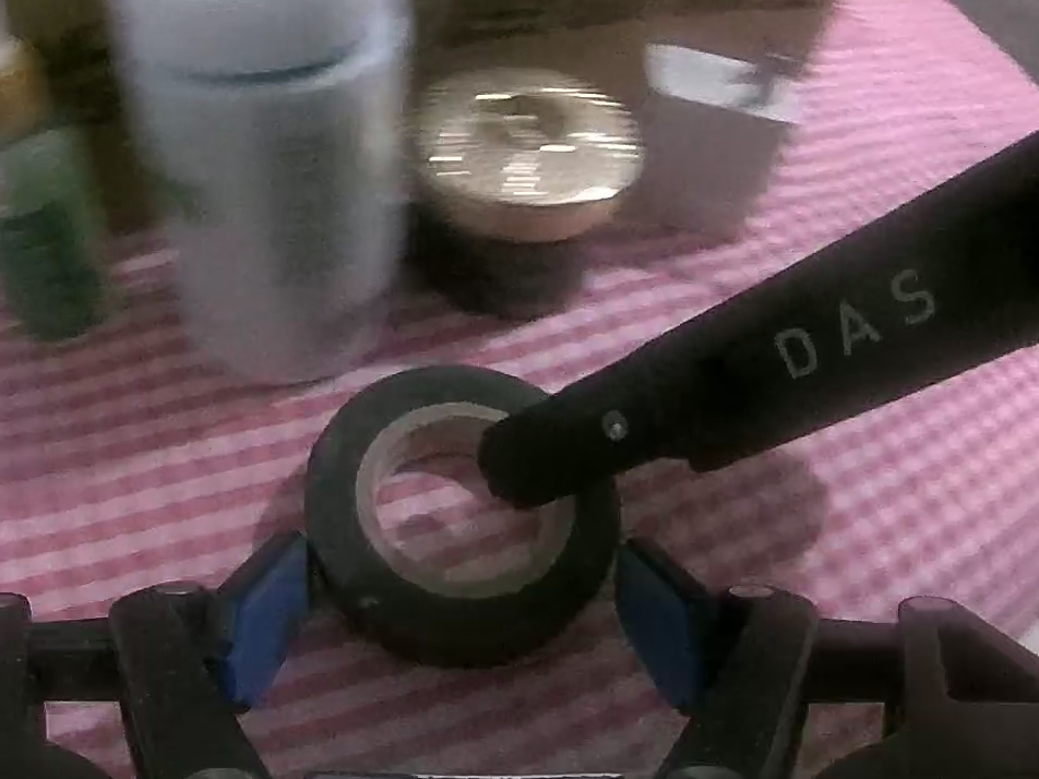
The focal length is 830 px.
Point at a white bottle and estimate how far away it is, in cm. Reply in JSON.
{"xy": [272, 133], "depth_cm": 13.4}
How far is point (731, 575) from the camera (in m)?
0.174
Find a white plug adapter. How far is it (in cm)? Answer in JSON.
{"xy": [714, 144], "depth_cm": 21.0}
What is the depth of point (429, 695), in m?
0.153
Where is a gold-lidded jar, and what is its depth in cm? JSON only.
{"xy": [528, 155], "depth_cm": 18.5}
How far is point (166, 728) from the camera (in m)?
0.068
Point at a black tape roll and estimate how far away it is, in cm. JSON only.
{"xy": [463, 531], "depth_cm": 17.2}
